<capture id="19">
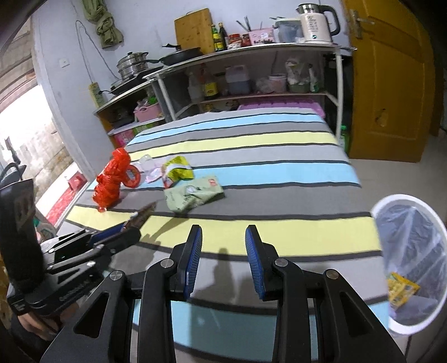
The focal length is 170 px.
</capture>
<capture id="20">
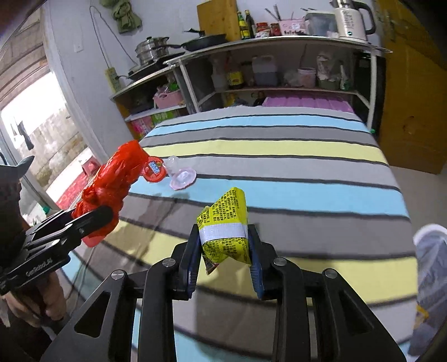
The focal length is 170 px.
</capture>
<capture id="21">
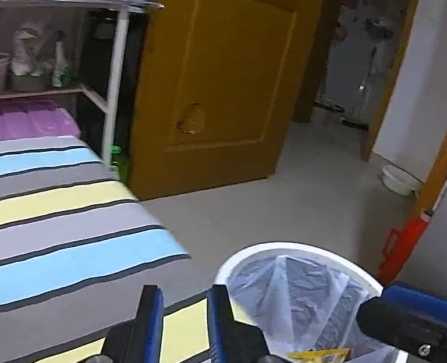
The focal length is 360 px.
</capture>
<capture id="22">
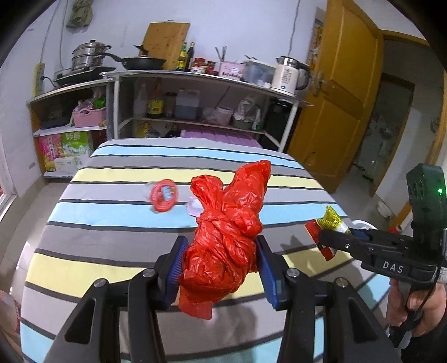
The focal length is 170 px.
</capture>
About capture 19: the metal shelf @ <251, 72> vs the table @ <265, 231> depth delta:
858mm
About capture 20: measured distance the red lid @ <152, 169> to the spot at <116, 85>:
1298mm
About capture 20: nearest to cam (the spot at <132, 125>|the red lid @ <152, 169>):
the red lid @ <152, 169>
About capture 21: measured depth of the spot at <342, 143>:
2809mm
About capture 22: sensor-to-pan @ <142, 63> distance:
670mm
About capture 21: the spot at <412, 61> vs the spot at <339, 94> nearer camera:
the spot at <412, 61>
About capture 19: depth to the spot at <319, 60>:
795mm
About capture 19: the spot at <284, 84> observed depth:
935mm
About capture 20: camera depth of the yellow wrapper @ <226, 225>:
97mm
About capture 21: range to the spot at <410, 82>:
2216mm
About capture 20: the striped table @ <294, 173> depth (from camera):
222mm
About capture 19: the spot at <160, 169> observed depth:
316mm
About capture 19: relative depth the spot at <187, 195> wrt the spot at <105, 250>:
112mm
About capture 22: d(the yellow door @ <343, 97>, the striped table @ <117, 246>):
1488mm
